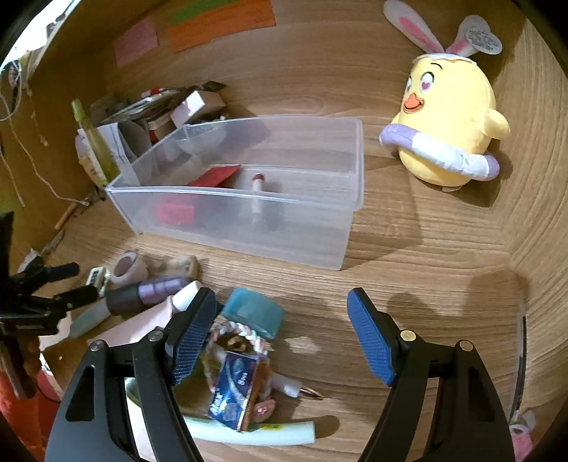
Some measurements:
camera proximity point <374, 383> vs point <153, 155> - Point <374, 383>
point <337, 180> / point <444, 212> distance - 14.0 centimetres
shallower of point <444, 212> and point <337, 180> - Point <444, 212>
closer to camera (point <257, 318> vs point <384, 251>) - Point <257, 318>
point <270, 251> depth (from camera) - 18.3 centimetres
